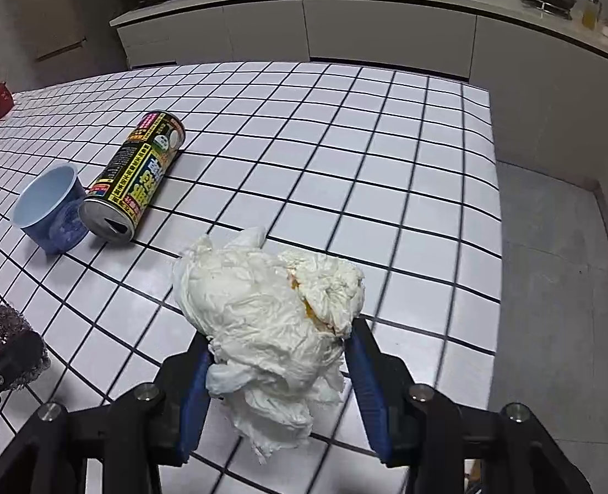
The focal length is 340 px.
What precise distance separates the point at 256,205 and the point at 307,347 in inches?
7.26

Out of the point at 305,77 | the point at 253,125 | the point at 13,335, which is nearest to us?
the point at 13,335

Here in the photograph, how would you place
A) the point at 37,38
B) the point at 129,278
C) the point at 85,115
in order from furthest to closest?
1. the point at 37,38
2. the point at 85,115
3. the point at 129,278

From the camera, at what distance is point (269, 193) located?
10.84 inches

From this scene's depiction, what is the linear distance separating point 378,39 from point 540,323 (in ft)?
4.385

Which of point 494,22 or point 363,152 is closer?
point 363,152

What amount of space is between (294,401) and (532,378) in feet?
3.873

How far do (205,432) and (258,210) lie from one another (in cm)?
16.8

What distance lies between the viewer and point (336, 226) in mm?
247

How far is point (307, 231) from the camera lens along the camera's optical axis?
9.70 inches

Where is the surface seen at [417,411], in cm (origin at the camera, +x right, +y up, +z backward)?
(2.7, -3.9, -7.1)

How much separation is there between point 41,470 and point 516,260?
57.58 inches

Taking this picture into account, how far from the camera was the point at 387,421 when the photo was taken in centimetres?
7.0

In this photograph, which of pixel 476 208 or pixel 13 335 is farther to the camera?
pixel 476 208

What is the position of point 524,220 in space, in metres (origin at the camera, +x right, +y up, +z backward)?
(0.999, 0.113, -1.293)

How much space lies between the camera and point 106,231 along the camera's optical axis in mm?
250

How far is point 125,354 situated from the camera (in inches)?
7.66

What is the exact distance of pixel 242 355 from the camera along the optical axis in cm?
9.6

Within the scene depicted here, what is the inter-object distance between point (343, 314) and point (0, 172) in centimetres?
61.8

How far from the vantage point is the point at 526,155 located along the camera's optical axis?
1410 millimetres

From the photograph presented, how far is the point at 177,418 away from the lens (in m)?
0.068

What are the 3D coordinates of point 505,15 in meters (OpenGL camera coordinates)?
(0.839, 0.923, -0.951)

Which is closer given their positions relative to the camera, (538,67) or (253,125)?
(253,125)
